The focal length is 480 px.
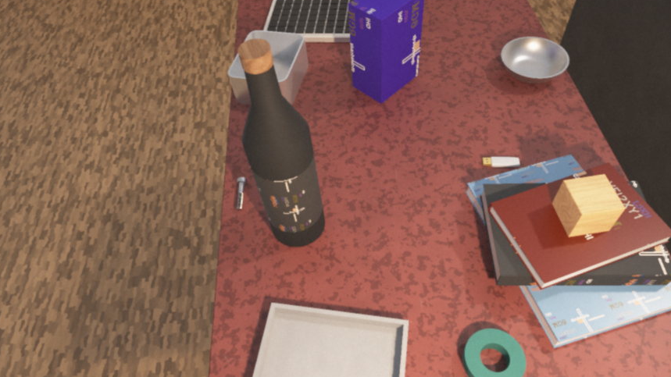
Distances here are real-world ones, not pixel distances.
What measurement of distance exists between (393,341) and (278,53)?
0.564 m

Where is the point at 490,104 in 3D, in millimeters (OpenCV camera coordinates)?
(255, -138, 790)

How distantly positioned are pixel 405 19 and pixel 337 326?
454 mm

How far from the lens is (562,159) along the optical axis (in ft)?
2.256

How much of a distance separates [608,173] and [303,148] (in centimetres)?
39.4

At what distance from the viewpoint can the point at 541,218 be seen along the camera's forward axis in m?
0.582

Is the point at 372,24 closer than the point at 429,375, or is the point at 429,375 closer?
the point at 429,375

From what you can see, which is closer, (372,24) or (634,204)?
(634,204)

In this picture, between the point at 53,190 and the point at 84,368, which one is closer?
the point at 84,368

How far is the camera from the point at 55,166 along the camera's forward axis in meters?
2.013

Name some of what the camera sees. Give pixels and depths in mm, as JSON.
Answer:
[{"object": "bowl", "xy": [534, 59], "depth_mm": 840}, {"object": "bottle", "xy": [280, 152], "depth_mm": 504}, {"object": "cube", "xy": [587, 205], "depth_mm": 533}]

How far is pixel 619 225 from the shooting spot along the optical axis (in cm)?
57.0

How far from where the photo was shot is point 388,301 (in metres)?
0.602

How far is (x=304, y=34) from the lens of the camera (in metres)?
0.916

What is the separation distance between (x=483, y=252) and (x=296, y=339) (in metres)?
0.266

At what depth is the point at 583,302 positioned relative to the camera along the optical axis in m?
0.563

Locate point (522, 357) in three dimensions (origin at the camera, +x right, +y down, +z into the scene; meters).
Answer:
(0.205, 0.187, 0.532)

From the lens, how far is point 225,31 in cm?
249.0
